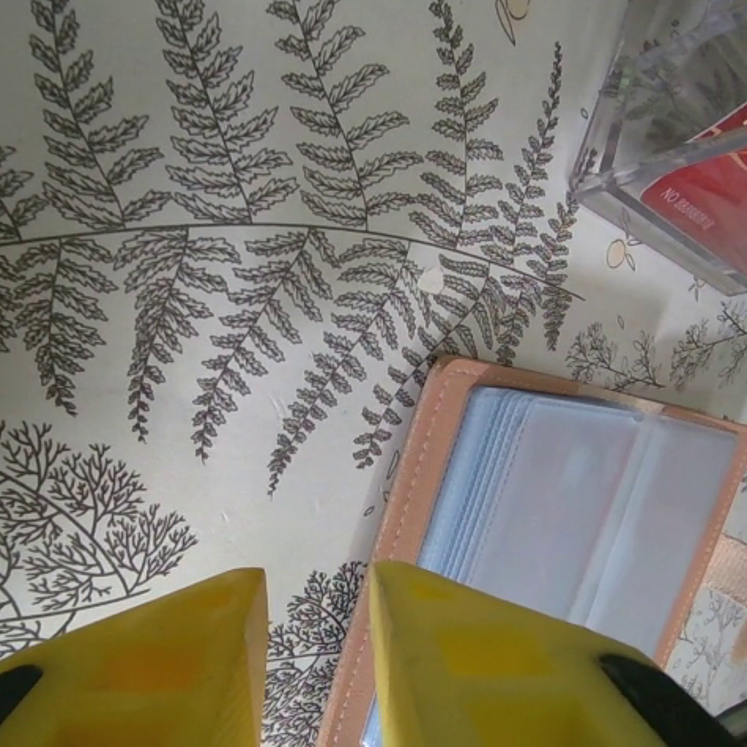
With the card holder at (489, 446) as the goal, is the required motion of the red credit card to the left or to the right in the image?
left
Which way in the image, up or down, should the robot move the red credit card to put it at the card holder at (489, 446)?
down
